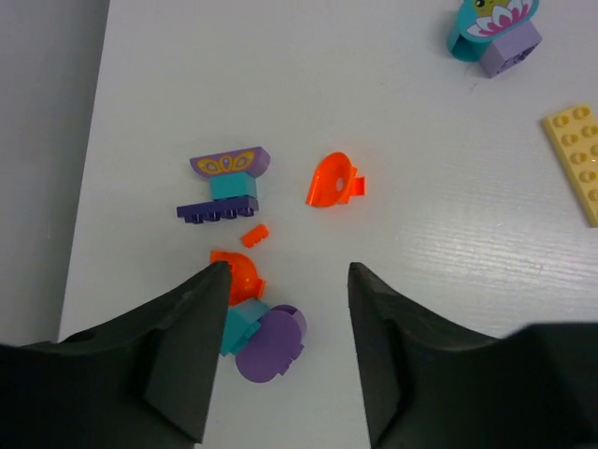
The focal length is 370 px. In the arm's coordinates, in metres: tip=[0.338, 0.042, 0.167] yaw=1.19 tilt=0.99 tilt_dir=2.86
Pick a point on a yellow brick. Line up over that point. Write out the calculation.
Yellow brick: at (572, 130)
Where the gripper would land: (325, 266)
Error right in the image ≈ 0.199 m
Error up in the image ≈ 0.106 m
Image right, in the arm's axes = (cos(yaw), sin(yaw)) = (cos(1.19), sin(1.19)) = (0.372, 0.928)
Image up, in the arm's axes = (-sin(yaw), cos(yaw)) = (-0.928, 0.372)
Move = error right · image right + error up · image up = 0.199 · (0.372, 0.928) + 0.106 · (-0.928, 0.372) = (-0.024, 0.224) m
Target = tip + move = (0.338, 0.042) + (-0.024, 0.224) = (0.314, 0.266) m
Length of the move = √((-0.024)² + 0.224²) = 0.225 m
Lined up before the move (within 0.02 m)? 0.225 ≥ 0.02, so no
